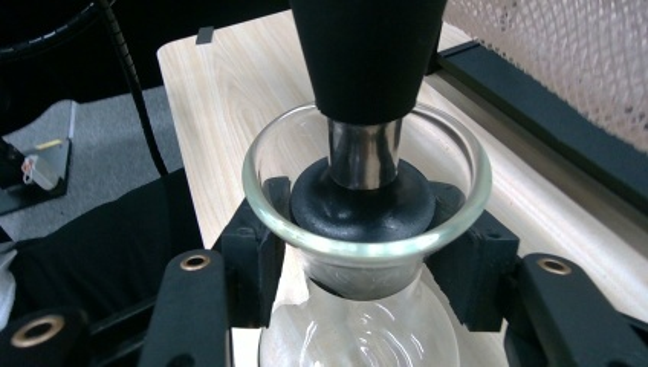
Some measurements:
From the lens, the surface at x=197, y=343 is about 4.9 centimeters away.
The camera is separated from the surface at x=550, y=217 by 23.5 centimeters.
Of the surface at x=113, y=121 and the surface at x=64, y=81, the lower depth value goes to the surface at x=64, y=81.
Of the surface at x=491, y=323 and the surface at x=162, y=127, the camera is closer to the surface at x=491, y=323.
From where the picture was taken, the surface at x=100, y=150 is about 129.2 centimeters away.
Measured in 3D, the distance from the surface at x=197, y=343 to the surface at x=550, y=217 is 26.0 centimeters.
